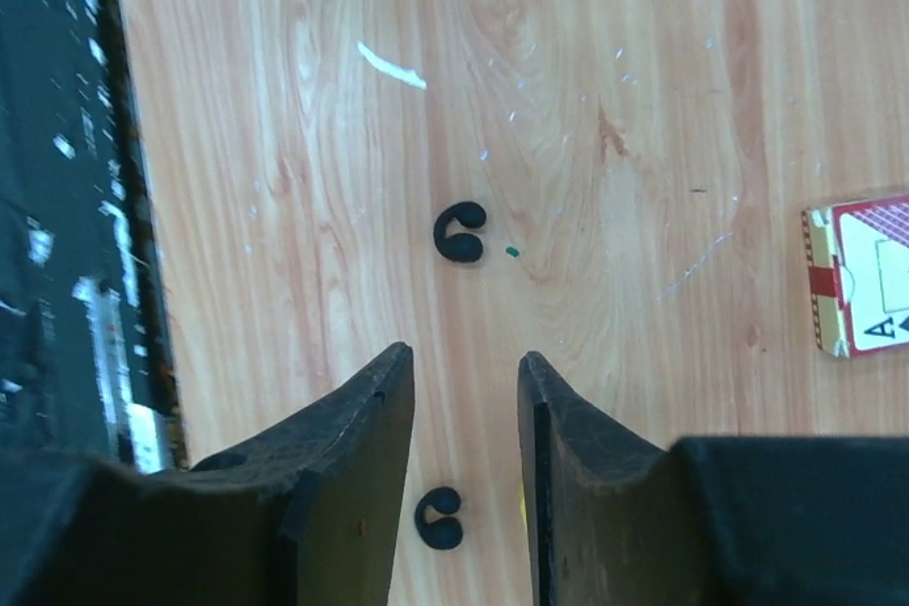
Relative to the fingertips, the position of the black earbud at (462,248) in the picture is higher.
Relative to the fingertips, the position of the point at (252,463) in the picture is lower.
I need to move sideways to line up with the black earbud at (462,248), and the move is 0.5 centimeters to the left.
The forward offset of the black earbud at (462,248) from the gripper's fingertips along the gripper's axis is 9.0 centimeters.
